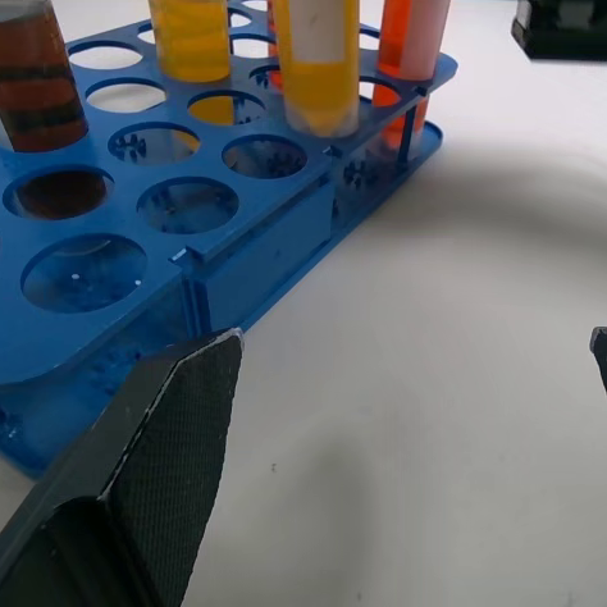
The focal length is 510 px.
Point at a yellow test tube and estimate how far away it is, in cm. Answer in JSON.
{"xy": [315, 23], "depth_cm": 15.7}
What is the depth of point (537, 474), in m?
0.147
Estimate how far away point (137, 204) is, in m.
0.149
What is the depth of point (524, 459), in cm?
15.0
